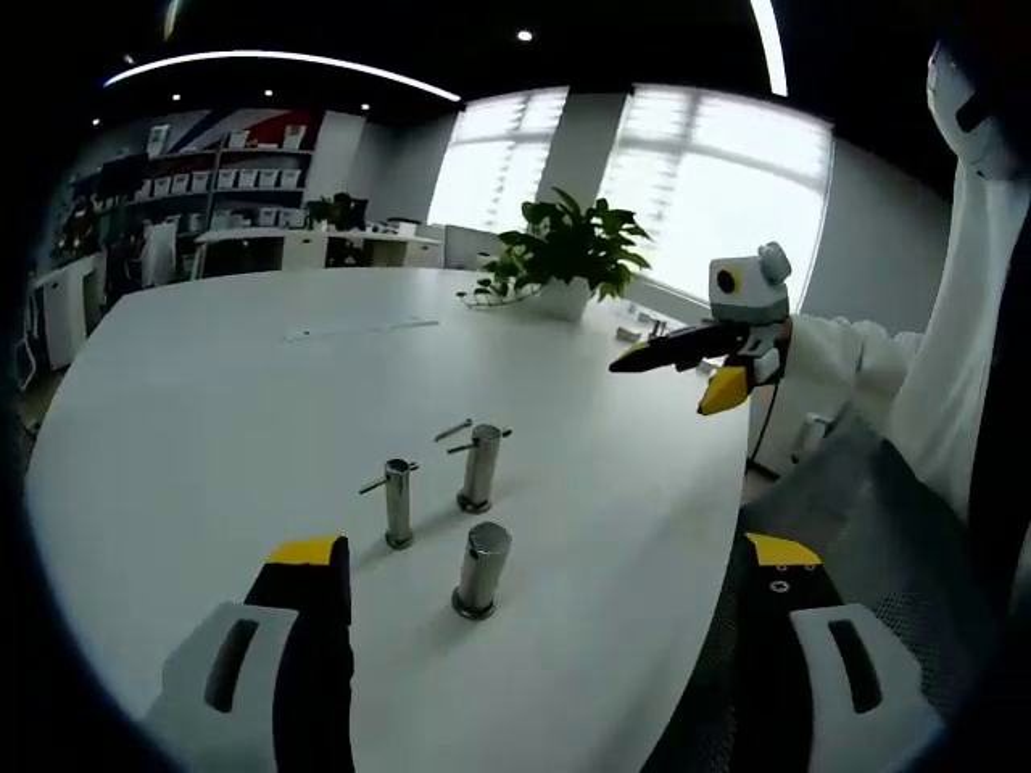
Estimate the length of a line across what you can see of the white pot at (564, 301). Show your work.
Actual size ≈ 13.4 cm
Opposite edges: (540, 298), (588, 298)
Size in the image = 588 - 540 = 48 px
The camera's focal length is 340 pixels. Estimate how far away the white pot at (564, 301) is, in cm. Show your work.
Depth = focal length * actual size / size in the image = 340 * 13.4 / 48 = 94.9 cm
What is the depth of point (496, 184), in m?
3.210
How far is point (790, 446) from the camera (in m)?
1.871
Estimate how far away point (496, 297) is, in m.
0.944
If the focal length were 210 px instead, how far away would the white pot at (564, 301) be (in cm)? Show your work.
Depth = focal length * actual size / size in the image = 210 * 13.4 / 48 = 58.6 cm
